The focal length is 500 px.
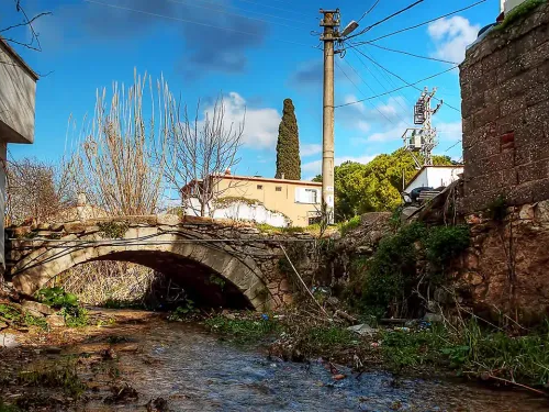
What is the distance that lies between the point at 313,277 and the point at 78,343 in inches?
163

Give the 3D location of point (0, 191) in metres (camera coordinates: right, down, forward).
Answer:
(-3.63, -0.19, 6.53)

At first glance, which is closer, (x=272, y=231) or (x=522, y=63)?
(x=522, y=63)

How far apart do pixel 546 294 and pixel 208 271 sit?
19.5 feet

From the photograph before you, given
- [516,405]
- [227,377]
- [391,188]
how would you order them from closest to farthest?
[516,405], [227,377], [391,188]

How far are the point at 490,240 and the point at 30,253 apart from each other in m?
6.35

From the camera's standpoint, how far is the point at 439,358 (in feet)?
14.4

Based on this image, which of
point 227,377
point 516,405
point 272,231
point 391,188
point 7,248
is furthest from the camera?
point 391,188

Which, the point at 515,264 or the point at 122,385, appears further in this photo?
the point at 515,264

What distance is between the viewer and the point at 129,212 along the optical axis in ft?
35.5

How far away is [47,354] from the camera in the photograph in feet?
16.3

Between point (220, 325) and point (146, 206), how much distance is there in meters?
4.19

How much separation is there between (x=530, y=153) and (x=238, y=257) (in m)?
5.19

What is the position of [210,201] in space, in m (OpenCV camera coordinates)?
(-1.68, -0.11, 13.01)

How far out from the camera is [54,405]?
3004 mm

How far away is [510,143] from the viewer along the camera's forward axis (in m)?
4.92

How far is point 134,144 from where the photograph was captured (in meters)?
11.1

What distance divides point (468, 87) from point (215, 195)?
327 inches

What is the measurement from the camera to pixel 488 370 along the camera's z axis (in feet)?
12.7

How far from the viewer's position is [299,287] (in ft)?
28.7

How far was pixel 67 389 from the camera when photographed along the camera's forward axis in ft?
11.3

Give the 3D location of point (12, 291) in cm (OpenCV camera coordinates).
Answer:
(-342, 112, 644)

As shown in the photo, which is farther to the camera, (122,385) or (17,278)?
(17,278)
